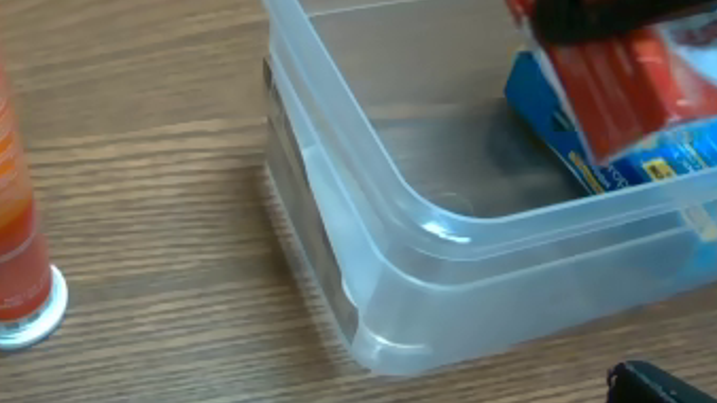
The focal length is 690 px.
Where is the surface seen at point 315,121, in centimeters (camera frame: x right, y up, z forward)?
(-1.3, 2.4, 20.3)

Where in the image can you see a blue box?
(684, 141)

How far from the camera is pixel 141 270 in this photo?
0.249m

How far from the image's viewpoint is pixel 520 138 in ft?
1.073

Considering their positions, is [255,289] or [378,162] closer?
[378,162]

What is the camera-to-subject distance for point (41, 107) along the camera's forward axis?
287 mm

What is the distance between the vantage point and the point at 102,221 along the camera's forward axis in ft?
0.844

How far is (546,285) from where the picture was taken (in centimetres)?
22.1

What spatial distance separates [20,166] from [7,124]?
0.056 ft

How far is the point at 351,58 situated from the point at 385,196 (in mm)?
121

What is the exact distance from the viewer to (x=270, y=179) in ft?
0.941

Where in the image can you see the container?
(440,289)

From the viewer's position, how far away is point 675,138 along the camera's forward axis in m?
0.288

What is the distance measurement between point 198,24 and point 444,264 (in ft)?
0.724

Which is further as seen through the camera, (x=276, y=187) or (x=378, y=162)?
(x=276, y=187)

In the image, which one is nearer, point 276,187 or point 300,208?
point 300,208

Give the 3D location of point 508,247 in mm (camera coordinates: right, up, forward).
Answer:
(36, -11, 176)

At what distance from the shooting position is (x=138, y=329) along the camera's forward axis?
0.768ft

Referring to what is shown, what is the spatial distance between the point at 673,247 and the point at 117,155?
20.7 centimetres
